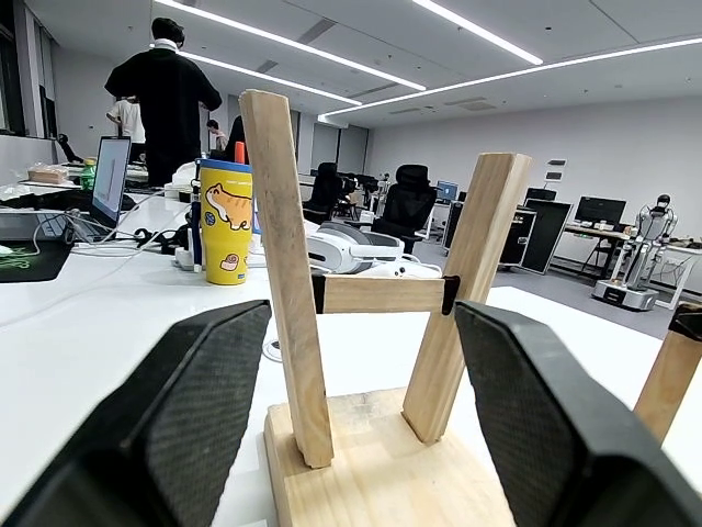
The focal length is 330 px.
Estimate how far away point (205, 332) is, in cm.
6.9
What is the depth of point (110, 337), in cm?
37.7
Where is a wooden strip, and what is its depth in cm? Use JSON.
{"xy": [264, 110], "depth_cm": 15.9}
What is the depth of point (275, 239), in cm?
17.4
